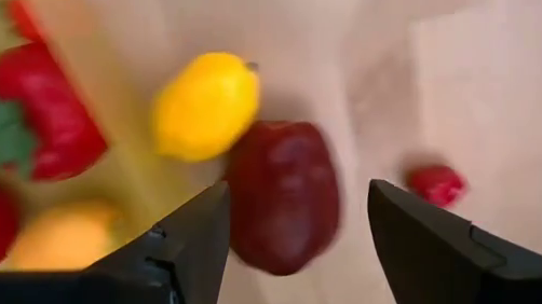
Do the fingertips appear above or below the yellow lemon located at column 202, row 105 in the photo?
below
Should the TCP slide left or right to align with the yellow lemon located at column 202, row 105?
left
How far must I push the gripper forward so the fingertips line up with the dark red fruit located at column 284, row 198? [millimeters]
67 mm
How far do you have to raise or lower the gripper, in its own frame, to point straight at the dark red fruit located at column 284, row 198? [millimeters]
down by 39 mm
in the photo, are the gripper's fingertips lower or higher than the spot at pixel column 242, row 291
higher
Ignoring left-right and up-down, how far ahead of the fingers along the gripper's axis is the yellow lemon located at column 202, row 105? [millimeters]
82 mm
